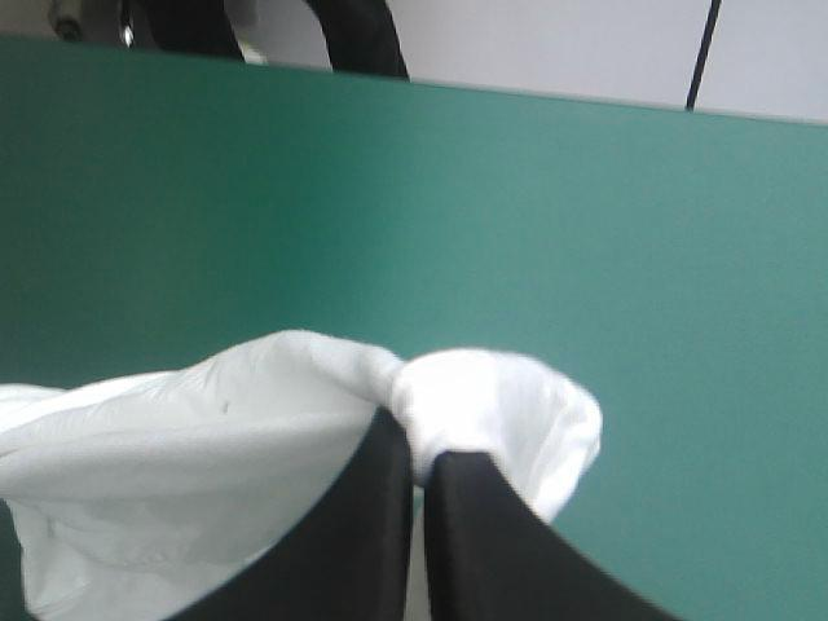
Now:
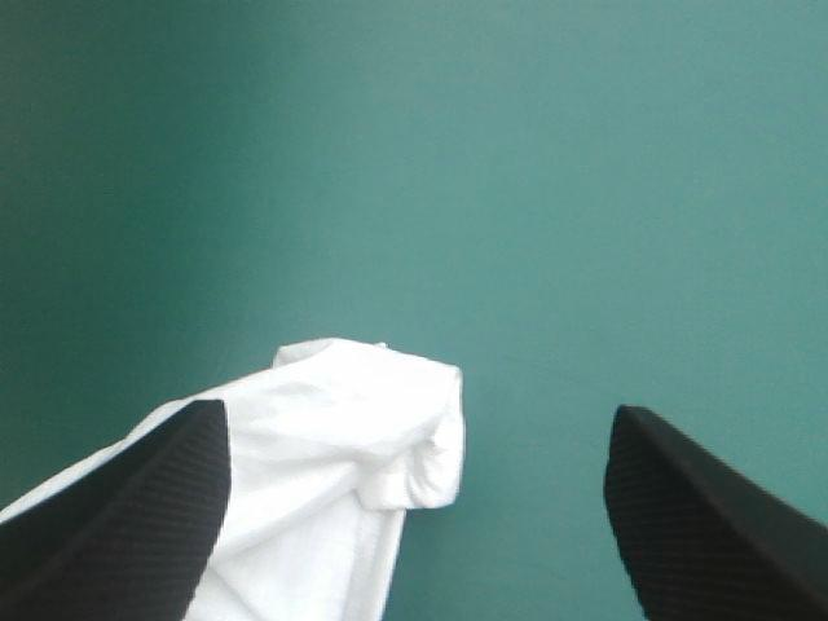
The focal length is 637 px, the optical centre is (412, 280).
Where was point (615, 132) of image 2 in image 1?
[628, 254]
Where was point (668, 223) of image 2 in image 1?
[662, 304]
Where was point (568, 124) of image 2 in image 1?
[600, 249]
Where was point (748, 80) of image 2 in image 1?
[709, 227]
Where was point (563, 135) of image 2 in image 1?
[597, 255]
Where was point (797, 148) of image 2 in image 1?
[742, 265]
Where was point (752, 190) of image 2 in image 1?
[714, 288]
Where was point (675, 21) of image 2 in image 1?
[663, 195]
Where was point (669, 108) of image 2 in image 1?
[661, 241]
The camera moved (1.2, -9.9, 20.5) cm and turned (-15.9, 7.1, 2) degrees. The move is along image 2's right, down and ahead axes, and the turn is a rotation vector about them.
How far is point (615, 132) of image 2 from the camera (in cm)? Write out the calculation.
Match in image 1: (628, 254)
Lens distortion: small
Corrected for the turn = (628, 254) rotated by (15.9, -7.1, -2) degrees = (547, 68)
Disparity in x = 547 - 615 = -68 px
Pixels from centre = 547 - 412 = 135 px
Depth = (focal length · move right - pixels from centre · move ahead) / disparity = (637 · 1.2 - 135 · 20.5) / (-68) = (764.4 - 2767.5) / (-68) = -2003.1 / (-68) = 29.5 cm
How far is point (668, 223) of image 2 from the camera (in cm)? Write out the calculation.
Match in image 1: (662, 304)
Lens distortion: small
Corrected for the turn = (662, 304) rotated by (15.9, -7.1, -2) degrees = (578, 119)
Disparity in y = 119 - 223 = -104 px
Pixels from centre = 119 - 280 = -161 px
Depth = (focal length · move down - pixels from centre · move ahead) / disparity = (637 · (-9.9) - (-161) · 20.5) / (-104) = (-6306.3 - (-3300.5)) / (-104) = -3005.8 / (-104) = 28.9 cm
